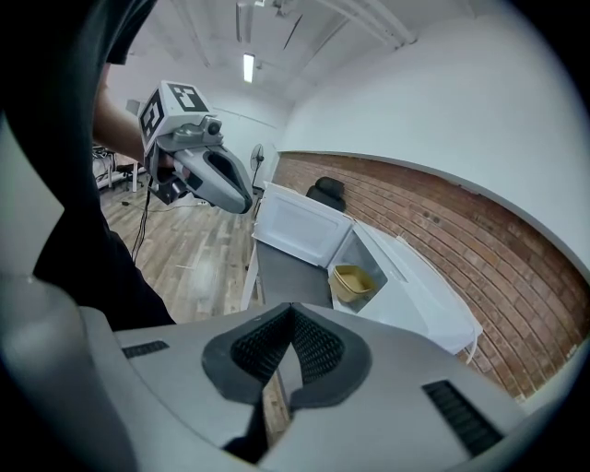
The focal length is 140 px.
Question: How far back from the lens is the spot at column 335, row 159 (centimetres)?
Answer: approximately 151.0 cm

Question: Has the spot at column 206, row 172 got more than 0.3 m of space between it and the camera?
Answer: no

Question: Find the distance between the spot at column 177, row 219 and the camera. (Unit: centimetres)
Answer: approximately 155.4 cm

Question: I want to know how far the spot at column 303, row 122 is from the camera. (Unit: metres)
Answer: approximately 2.378 m

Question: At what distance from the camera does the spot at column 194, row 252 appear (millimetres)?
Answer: approximately 1276 mm

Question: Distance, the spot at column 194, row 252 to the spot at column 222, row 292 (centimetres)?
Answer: approximately 58.3 cm

